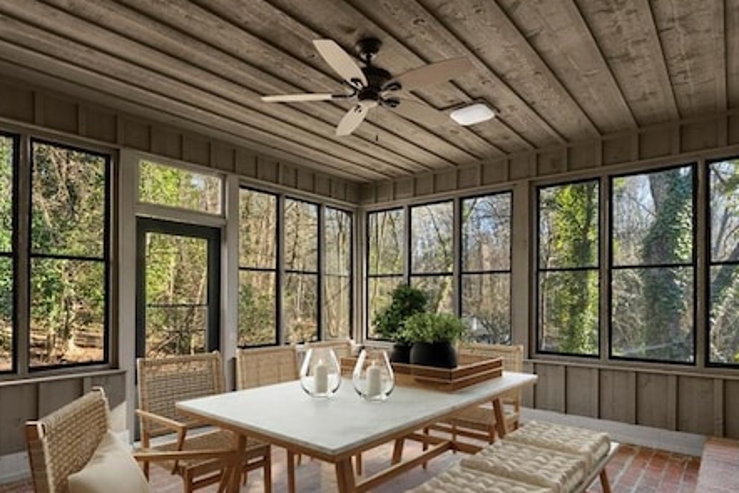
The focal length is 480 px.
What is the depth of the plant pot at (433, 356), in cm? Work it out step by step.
Edges: (409, 355), (457, 355)
Real size ≈ 27.2 cm
Apparent size = 457 - 409 = 48 px
Depth = focal length · real size / apparent size = 480 · 27.2 / 48 = 272.0 cm
